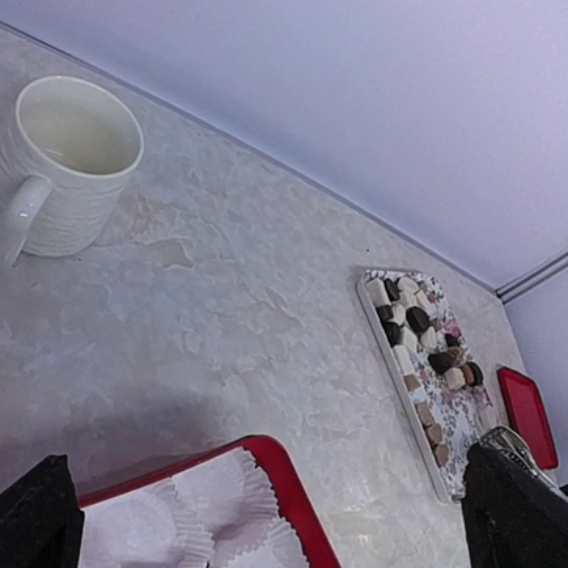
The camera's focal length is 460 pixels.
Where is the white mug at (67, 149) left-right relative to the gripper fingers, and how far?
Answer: Left by 14.6 cm.
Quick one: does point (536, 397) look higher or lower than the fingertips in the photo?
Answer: Higher.
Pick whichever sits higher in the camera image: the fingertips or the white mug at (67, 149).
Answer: The white mug at (67, 149).
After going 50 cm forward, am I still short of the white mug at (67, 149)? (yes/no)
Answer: No.
